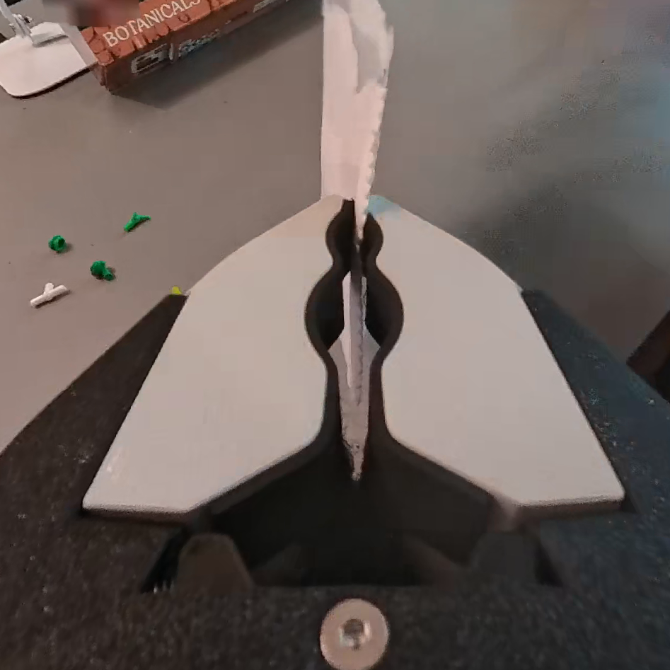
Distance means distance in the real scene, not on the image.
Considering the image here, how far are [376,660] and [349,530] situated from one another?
11.2cm

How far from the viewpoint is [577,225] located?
0.204 m

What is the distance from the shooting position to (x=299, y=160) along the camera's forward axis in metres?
0.278

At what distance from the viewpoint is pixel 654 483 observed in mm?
68

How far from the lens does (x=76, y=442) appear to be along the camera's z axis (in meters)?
0.076

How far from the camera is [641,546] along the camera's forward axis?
0.063m

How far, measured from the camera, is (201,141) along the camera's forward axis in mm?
315

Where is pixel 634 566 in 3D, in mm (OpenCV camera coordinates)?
(31, 23, 62)

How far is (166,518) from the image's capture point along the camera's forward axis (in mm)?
69

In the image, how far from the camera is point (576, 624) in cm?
5.4

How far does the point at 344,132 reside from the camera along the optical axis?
0.133m

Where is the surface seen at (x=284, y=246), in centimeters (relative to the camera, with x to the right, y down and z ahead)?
(-0.9, -1.8, 10.6)

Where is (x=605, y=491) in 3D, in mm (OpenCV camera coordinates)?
(31, 17, 68)
